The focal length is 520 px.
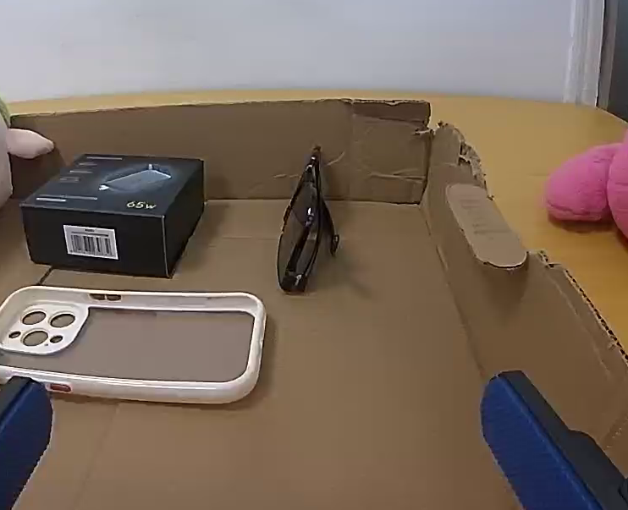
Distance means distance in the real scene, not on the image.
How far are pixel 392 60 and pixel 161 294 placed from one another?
69.3 cm

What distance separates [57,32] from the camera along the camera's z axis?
2.547ft

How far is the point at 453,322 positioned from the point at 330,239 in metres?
0.105

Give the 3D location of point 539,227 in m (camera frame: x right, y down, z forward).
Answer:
(0.184, -0.020, 0.393)

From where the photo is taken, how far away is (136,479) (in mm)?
180

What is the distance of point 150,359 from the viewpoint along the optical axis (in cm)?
24.1

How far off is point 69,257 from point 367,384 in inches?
7.98

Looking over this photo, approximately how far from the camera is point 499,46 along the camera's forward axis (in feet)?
2.696

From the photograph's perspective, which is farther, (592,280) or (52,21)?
(52,21)

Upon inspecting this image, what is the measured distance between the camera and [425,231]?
1.214 feet

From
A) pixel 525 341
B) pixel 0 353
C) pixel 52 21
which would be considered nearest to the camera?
pixel 525 341

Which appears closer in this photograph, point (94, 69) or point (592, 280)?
point (592, 280)

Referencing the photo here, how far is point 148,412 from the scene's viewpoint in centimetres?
21.2

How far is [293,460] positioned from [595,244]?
302 millimetres

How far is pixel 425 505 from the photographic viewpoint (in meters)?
0.176

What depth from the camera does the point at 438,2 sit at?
78.3cm

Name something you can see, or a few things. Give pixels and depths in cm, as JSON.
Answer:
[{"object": "white phone case", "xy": [120, 342], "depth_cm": 25.1}, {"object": "shallow cardboard tray", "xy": [560, 317], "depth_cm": 17.4}, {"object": "black box", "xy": [116, 216], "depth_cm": 29.1}]

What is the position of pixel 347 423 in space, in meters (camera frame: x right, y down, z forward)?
(0.015, 0.071, 0.213)
